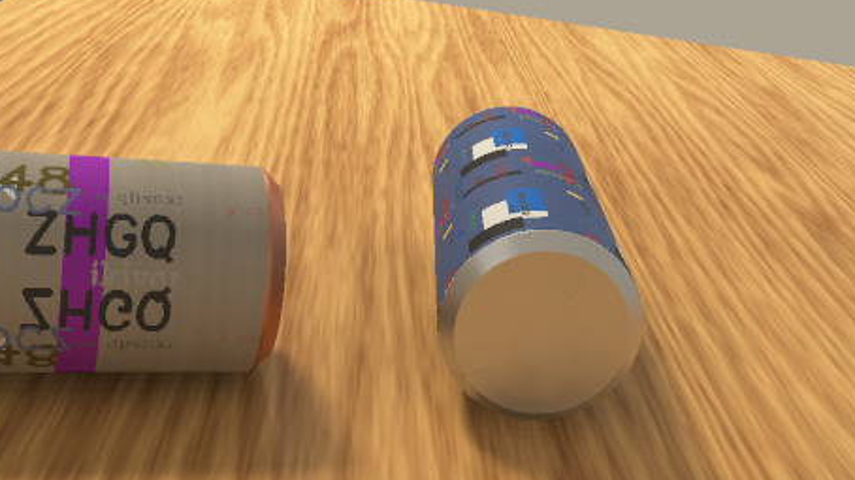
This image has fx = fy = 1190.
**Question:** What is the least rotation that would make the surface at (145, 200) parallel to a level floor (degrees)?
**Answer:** 32°

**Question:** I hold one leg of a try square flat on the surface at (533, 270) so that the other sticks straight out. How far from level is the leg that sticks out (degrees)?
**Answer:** 0°

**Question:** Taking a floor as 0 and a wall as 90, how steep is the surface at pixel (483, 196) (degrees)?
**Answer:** 39°

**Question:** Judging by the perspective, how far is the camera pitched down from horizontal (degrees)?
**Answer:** 20°

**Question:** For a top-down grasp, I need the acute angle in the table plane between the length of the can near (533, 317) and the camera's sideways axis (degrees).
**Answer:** 90°

